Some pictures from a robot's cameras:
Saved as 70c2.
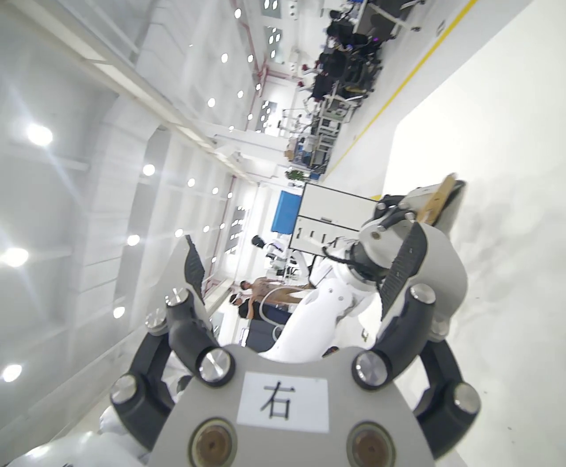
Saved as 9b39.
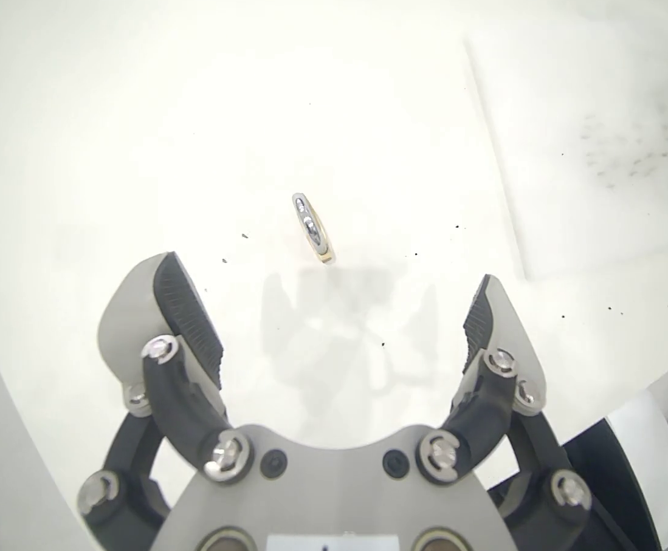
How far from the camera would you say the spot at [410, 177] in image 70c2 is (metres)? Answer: 0.49 meters
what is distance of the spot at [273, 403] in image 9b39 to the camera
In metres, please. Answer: 0.22 meters
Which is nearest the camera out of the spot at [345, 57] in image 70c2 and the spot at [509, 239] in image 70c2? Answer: The spot at [509, 239] in image 70c2
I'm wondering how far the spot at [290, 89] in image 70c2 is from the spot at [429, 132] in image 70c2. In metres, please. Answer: 6.86 meters
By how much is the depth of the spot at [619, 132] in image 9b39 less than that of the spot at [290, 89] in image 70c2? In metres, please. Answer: 5.97 meters
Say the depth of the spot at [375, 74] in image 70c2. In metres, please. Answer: 4.01 meters
